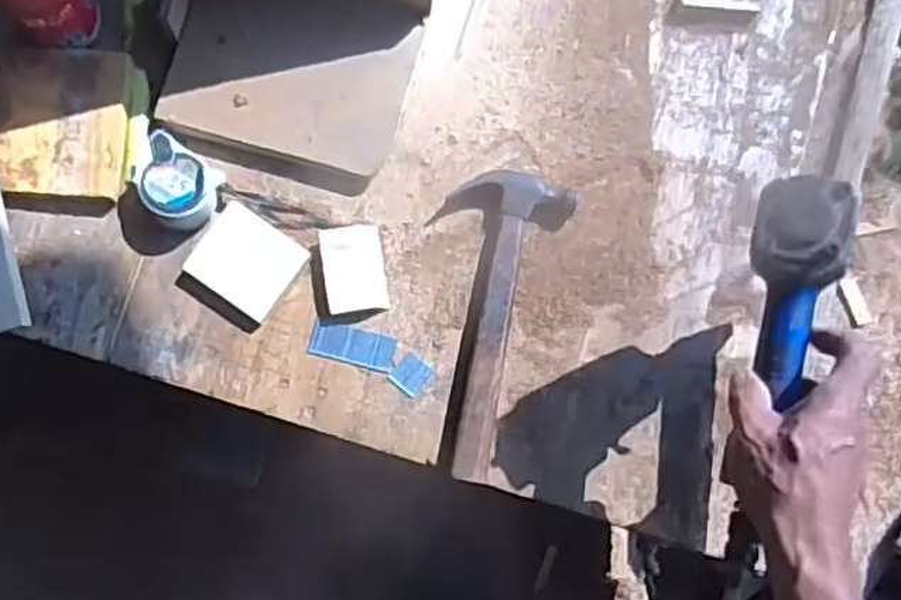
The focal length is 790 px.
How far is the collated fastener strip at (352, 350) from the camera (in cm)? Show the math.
Edges: (310, 335), (394, 357)
Physical size ≈ 7.3 cm
Size in the image = √((394 − 310)² + (357 − 335)²) = 87 px
Depth = focal length × physical size / size in the image = 790 × 7.3 / 87 = 66.3 cm
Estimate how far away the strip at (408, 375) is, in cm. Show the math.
Edges: (395, 362), (428, 390)
Physical size ≈ 3.6 cm
Size in the image = √((428 − 395)² + (390 − 362)²) = 43 px
Depth = focal length × physical size / size in the image = 790 × 3.6 / 43 = 66.1 cm
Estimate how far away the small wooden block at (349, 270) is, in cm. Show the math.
Edges: (347, 225), (360, 314)
Physical size ≈ 7.5 cm
Size in the image = √((360 − 347)² + (314 − 225)²) = 90 px
Depth = focal length × physical size / size in the image = 790 × 7.5 / 90 = 65.8 cm
